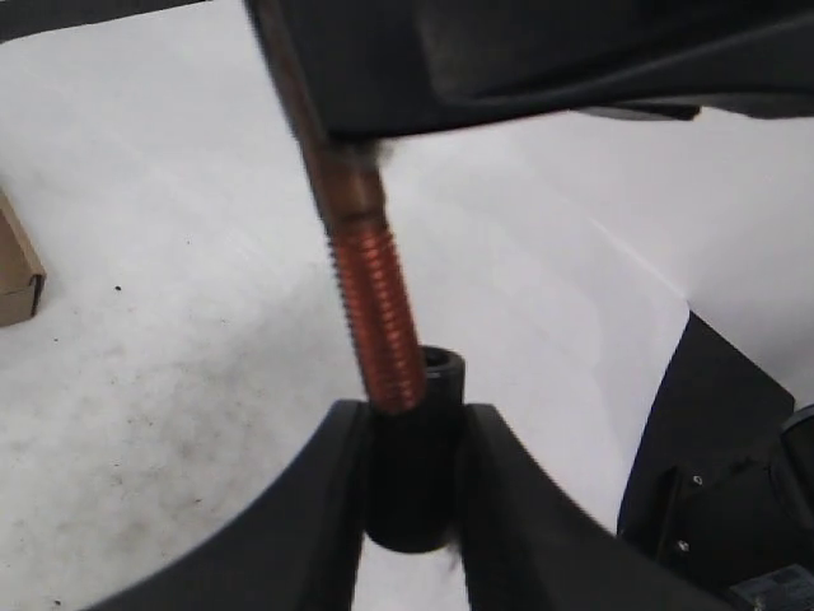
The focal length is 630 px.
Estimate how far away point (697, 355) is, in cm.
65.3
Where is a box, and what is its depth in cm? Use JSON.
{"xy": [15, 274], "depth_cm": 35.6}
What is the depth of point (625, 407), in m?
0.549
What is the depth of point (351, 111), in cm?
7.0
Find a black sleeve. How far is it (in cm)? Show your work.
Location: (416, 500)
Edge pixels: (407, 553), (425, 346)
Span in the image = sqrt((425 - 407)**2 + (553 - 346)**2) = 208 px
Physical span ~ 3.6 cm
Distance from the camera = focal length * physical span / span in the image = 630 * 3.6 / 208 = 10.9 cm
